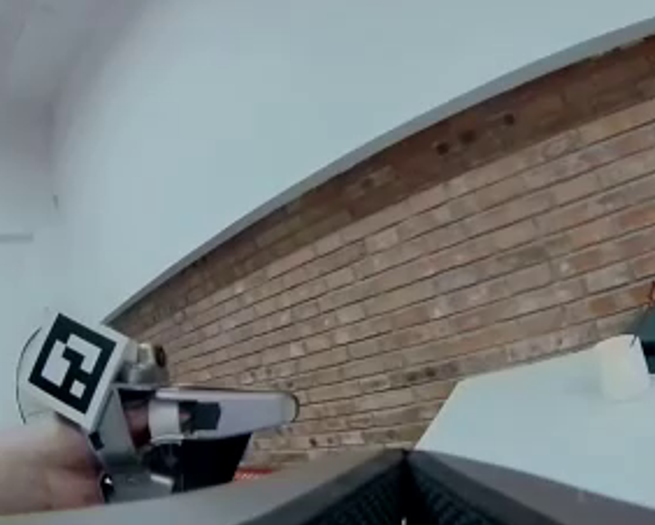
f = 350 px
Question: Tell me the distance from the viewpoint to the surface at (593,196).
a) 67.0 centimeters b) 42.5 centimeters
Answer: a) 67.0 centimeters

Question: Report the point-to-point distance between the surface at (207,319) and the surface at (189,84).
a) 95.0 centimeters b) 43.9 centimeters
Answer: a) 95.0 centimeters

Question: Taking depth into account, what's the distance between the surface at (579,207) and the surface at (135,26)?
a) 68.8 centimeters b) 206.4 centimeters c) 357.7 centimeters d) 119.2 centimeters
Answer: b) 206.4 centimeters

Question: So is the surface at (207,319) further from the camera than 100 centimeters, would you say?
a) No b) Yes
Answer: b) Yes

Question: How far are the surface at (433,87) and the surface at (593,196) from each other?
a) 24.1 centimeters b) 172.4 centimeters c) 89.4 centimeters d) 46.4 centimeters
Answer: d) 46.4 centimeters

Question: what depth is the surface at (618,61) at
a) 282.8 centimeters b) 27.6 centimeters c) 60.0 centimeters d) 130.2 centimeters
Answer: c) 60.0 centimeters

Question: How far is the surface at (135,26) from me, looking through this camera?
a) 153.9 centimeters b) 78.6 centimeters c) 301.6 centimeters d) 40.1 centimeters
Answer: a) 153.9 centimeters

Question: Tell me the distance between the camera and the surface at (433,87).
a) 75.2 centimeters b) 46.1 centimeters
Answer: a) 75.2 centimeters

